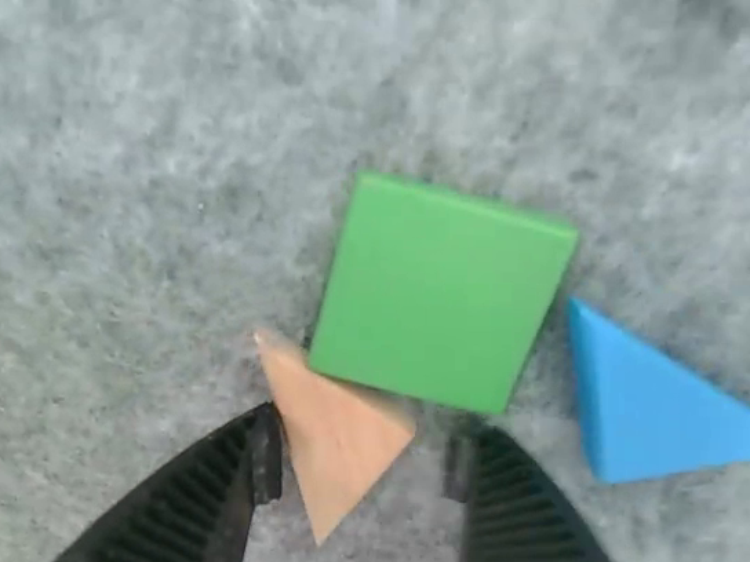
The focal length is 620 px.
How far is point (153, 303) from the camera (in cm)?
11.8
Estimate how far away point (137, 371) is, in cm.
12.5
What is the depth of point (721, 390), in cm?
11.2
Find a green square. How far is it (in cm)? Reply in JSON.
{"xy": [440, 292], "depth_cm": 10.5}
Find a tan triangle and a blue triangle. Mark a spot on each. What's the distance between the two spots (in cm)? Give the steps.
Tan triangle: pixel (341, 434), depth ≈ 11.7 cm
Blue triangle: pixel (640, 402), depth ≈ 10.8 cm
Gap across the image ≈ 5.2 cm
Depth gap = 11.7 - 10.8 = 0.9 cm
Total distance = √(gap across the image² + depth gap²) = √(5.2² + 0.9²) = 5.3 cm
